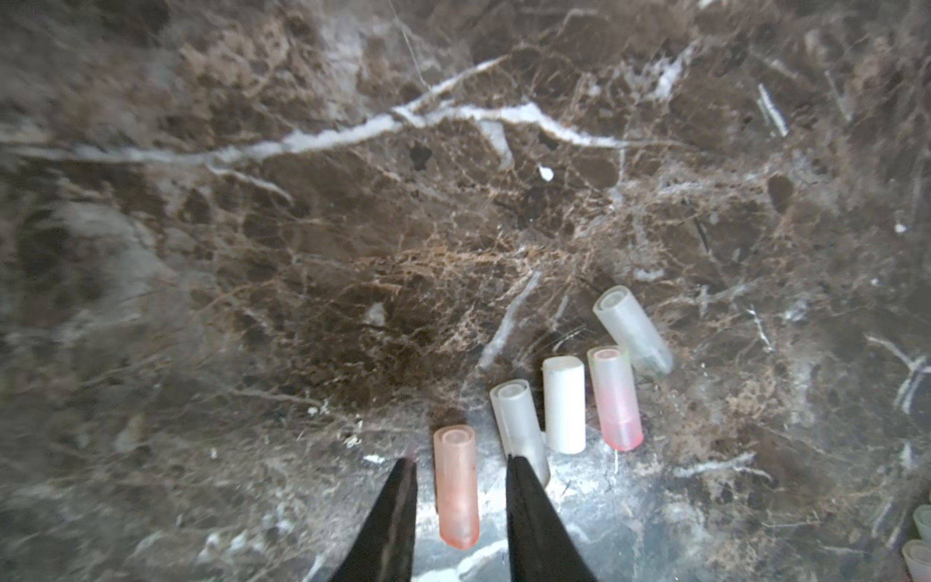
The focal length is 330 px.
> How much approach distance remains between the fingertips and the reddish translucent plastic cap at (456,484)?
0.010 m
